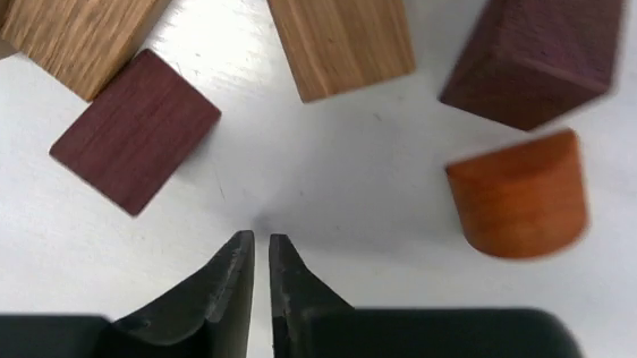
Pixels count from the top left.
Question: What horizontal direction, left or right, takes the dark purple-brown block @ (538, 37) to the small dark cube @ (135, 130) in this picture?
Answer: left

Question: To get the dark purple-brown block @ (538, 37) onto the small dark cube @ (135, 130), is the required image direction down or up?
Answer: down

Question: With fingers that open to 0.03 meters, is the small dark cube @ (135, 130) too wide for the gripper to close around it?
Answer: yes

